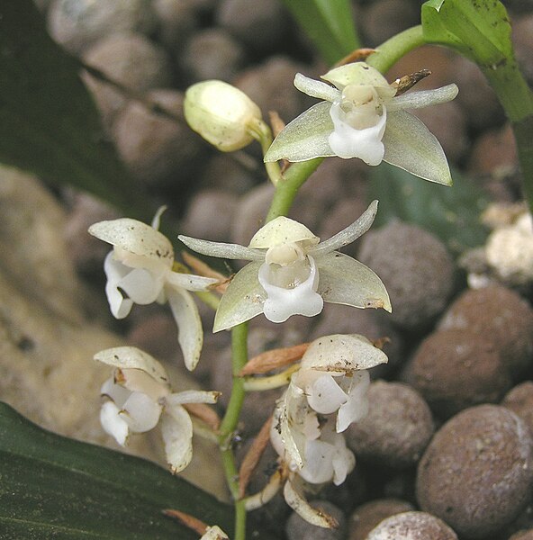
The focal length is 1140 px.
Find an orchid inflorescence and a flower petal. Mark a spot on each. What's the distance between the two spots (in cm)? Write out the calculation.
Orchid inflorescence: at (269, 282), depth ≈ 15.2 cm
Flower petal: at (341, 354), depth ≈ 15.1 cm
Difference across the image ≈ 1.4 cm
Depth difference = 15.2 - 15.1 = 0.1 cm
Total distance = sqrt(difference across the image^2 + depth difference^2) = sqrt(1.4^2 + 0.1^2) = 1.4 cm
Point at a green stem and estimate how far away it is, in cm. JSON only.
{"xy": [233, 423], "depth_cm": 16.4}
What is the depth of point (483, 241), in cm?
22.1
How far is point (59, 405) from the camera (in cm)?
19.1
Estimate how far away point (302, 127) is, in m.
0.15
